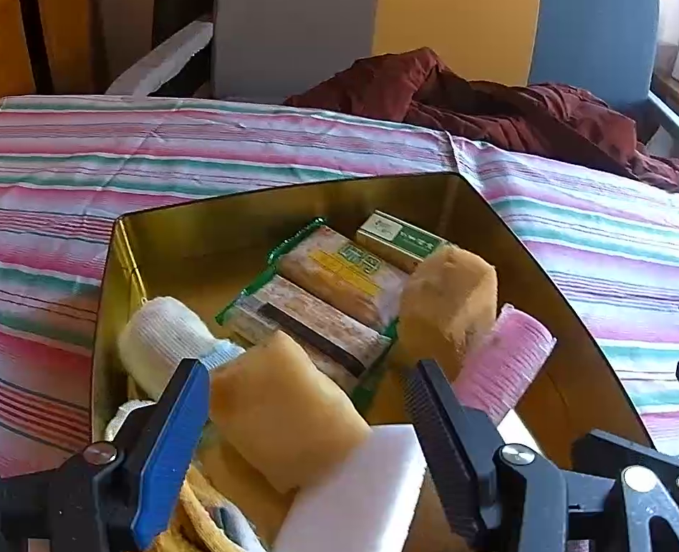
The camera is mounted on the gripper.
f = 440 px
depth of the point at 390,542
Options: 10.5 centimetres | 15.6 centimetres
15.6 centimetres
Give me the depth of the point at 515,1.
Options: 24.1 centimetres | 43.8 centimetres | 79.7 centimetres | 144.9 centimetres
79.7 centimetres
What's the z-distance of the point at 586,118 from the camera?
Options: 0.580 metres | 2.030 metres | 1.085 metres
0.580 metres
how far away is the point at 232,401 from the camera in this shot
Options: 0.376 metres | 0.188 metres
0.188 metres
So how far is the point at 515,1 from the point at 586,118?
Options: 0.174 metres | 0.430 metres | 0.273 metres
0.430 metres
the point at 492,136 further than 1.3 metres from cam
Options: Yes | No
No
